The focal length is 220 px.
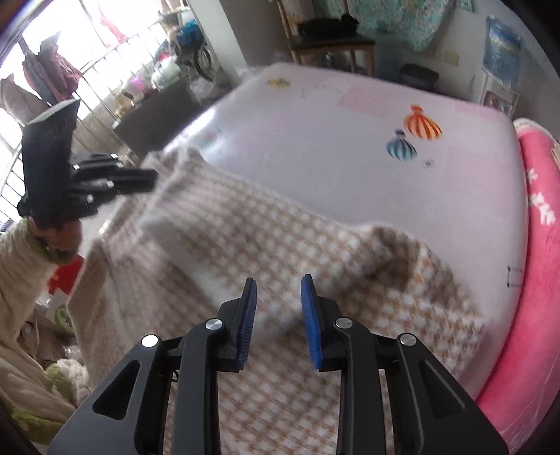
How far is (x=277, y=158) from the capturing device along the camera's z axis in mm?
271

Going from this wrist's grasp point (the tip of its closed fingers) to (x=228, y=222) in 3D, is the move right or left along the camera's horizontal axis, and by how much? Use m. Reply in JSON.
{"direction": "left", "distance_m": 0.044}

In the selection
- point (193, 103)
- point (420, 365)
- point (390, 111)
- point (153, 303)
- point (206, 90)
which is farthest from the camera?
point (206, 90)

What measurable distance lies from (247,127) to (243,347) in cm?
33.5

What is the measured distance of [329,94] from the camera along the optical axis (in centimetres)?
31.9

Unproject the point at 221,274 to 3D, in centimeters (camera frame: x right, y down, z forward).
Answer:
(-4.4, 3.3, 16.1)

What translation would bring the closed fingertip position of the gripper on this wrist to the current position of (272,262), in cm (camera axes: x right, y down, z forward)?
(-0.5, -1.4, 3.0)

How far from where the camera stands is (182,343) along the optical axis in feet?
0.226

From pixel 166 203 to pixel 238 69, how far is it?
4.440 feet

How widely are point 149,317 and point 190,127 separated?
37.9 centimetres

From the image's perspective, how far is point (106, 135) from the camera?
5.146 ft

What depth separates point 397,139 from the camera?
23.4 centimetres

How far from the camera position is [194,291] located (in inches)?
6.39

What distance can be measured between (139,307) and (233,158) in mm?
231

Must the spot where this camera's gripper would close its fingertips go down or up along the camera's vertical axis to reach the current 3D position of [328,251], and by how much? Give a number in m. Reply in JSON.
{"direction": "up", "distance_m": 0.023}

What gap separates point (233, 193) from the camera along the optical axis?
204mm

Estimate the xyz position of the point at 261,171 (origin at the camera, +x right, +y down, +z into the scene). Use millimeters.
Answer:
(-20, -77, 267)

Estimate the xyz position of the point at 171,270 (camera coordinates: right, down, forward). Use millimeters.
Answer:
(-96, 34, 176)

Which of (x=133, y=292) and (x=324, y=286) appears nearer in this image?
(x=324, y=286)

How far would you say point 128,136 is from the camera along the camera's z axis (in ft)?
3.447

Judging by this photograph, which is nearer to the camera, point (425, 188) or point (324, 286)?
point (324, 286)

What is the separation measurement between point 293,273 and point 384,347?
0.090m

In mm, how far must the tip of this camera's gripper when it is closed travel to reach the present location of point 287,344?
40

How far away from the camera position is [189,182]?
0.234m

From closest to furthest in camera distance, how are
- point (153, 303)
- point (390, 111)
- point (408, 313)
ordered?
point (408, 313) < point (153, 303) < point (390, 111)

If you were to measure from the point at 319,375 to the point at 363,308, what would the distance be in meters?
0.055

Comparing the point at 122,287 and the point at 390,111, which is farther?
the point at 390,111
